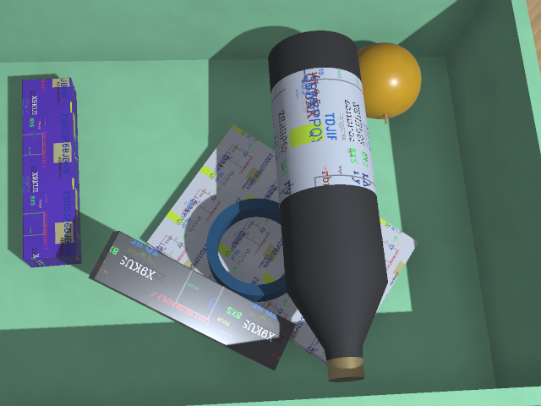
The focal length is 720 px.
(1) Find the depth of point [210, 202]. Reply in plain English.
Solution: Depth: 0.723 m.
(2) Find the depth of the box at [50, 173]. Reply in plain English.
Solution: Depth: 0.694 m.
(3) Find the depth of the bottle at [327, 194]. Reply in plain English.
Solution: Depth: 0.604 m.
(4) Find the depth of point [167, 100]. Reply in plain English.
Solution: Depth: 0.769 m.
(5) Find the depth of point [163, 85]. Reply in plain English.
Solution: Depth: 0.774 m.
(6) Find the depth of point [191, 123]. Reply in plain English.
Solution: Depth: 0.764 m.
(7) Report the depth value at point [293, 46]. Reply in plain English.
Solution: The camera is 0.663 m from point [293, 46].
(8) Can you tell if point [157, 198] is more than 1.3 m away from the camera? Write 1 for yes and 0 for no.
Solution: 0
